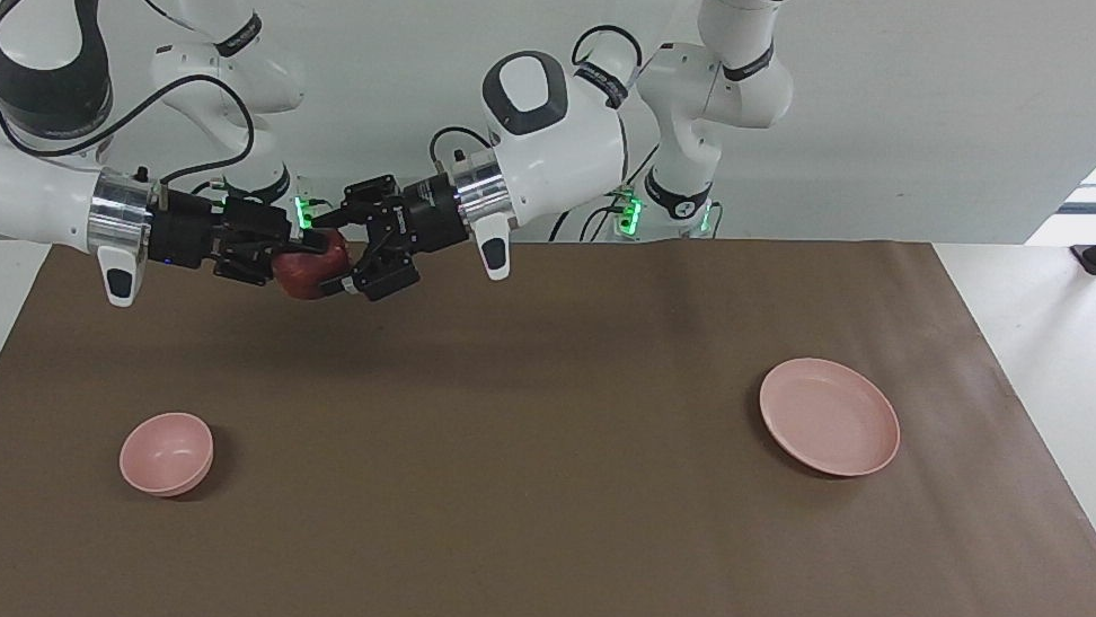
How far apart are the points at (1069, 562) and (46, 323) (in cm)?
152.1
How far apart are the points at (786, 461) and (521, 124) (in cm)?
62.5
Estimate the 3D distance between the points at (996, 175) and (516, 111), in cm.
192.8
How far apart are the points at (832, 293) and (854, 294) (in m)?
0.038
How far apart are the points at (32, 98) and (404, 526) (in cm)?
62.6
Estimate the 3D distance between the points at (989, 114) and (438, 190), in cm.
181.1
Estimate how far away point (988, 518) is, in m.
0.945
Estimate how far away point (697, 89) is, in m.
1.124
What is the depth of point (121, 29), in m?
1.562
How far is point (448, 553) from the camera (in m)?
0.903
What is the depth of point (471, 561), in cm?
90.0
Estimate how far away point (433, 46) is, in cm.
161.2
